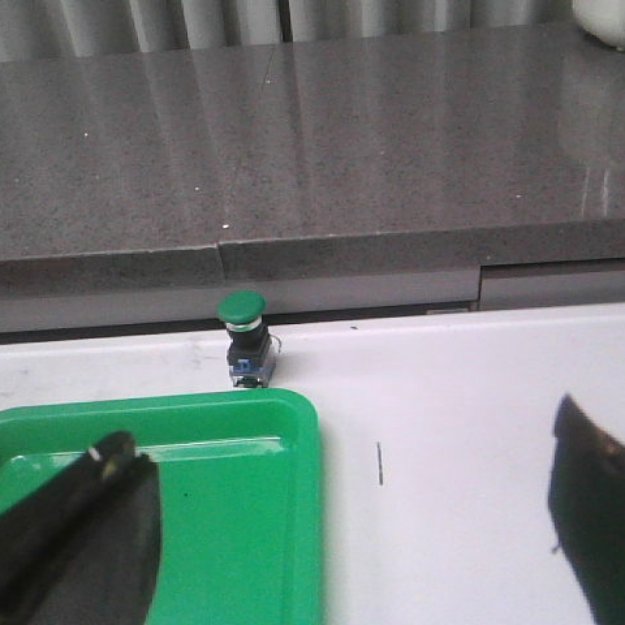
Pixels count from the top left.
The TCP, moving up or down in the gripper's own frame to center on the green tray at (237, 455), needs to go 199 millimeters down.
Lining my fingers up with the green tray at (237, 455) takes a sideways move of 76 millimeters to the left.
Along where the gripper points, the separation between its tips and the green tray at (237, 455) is 298 millimeters.
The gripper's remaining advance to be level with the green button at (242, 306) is 362 millimeters.
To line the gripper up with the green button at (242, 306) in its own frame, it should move 77 millimeters to the left and 109 millimeters down.
